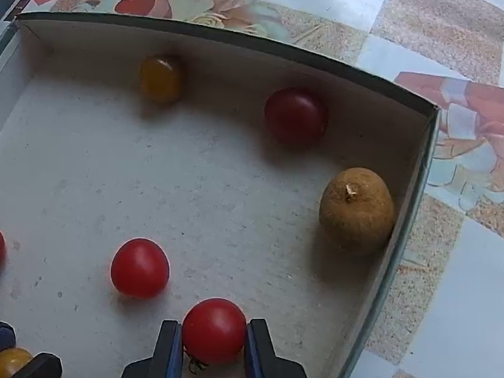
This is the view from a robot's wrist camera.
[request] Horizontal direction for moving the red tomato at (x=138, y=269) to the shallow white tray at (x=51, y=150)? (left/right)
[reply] Left
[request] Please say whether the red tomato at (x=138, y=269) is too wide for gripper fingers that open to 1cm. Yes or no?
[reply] Yes
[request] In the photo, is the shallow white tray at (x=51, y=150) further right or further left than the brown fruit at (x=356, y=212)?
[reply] Left
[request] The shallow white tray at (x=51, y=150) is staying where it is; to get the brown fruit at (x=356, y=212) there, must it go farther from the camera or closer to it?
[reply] Farther
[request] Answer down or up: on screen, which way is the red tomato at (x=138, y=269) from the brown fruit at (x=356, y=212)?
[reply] Down
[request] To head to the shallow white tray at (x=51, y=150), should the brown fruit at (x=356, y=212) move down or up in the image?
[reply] Up
